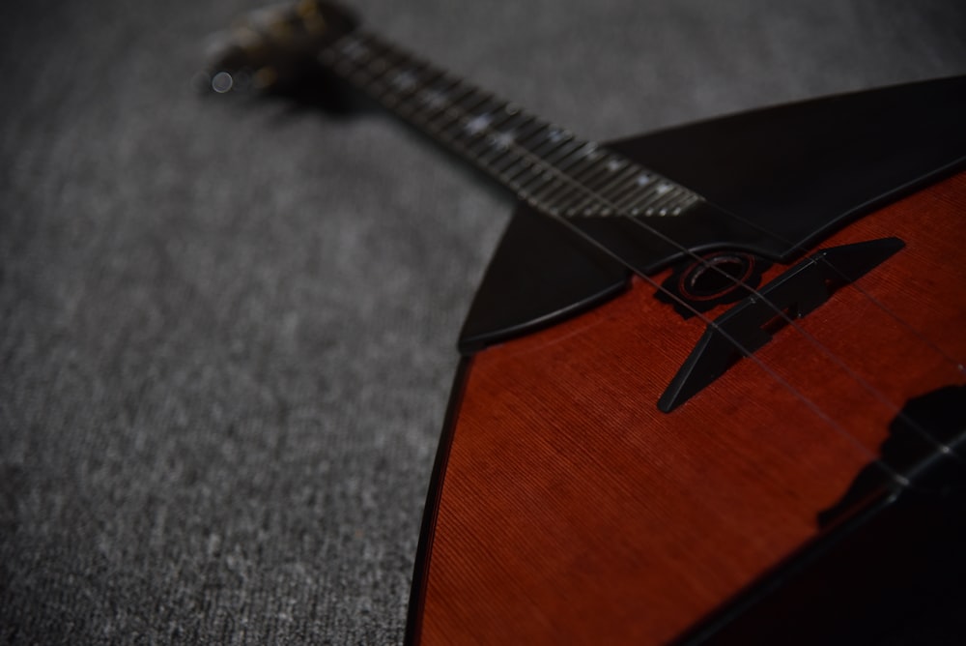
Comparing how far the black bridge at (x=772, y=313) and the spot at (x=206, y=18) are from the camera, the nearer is the black bridge at (x=772, y=313).
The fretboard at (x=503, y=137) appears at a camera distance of 52.4 cm.
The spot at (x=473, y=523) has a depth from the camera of 37.7 cm.
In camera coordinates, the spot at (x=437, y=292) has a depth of 53.6 cm.
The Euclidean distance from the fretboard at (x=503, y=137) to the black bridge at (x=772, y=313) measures 19.0 cm.
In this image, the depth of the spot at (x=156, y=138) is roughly 65.6 cm.
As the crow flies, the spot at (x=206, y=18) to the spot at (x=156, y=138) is 14.1 cm.
